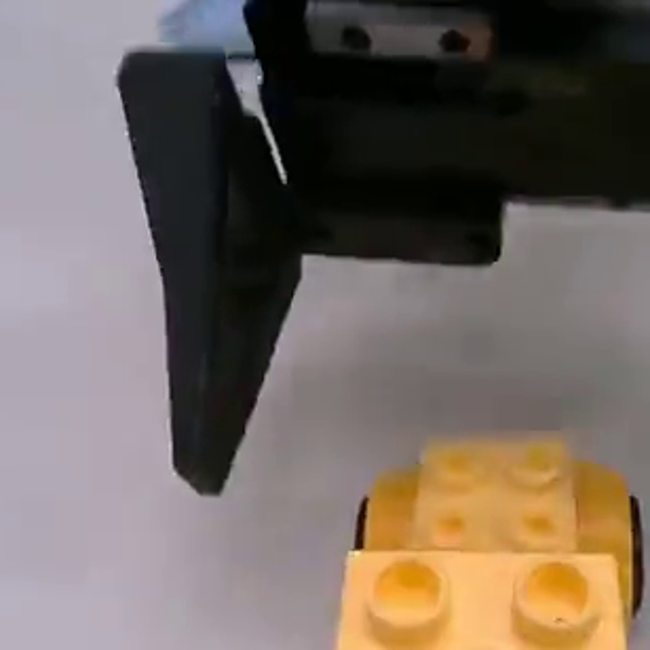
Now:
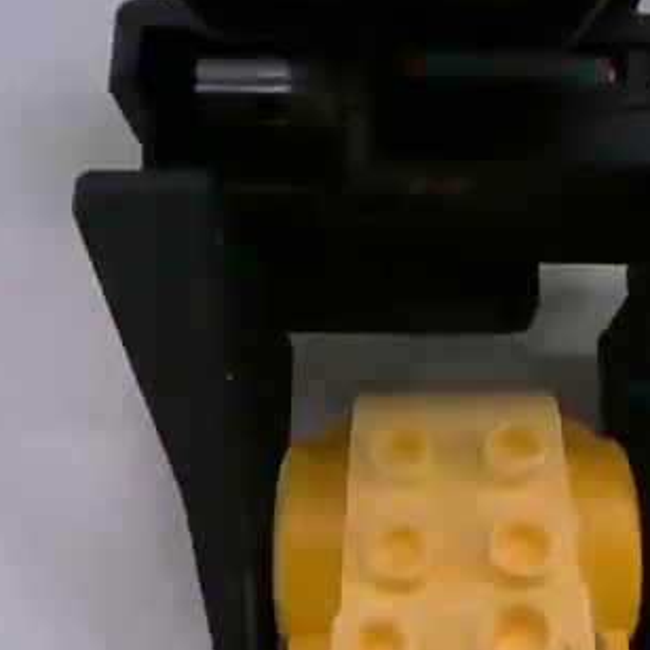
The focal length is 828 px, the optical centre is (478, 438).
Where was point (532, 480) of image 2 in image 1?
moved
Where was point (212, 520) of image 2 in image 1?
moved
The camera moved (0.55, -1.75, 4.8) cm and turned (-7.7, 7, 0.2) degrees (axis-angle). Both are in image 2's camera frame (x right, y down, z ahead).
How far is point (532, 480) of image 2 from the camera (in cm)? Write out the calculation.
In image 1: it moved, so can't triangulate
Estimated depth ≈ 11.8 cm
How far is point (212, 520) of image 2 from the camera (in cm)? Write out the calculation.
In image 1: it moved, so can't triangulate
Estimated depth ≈ 11.5 cm
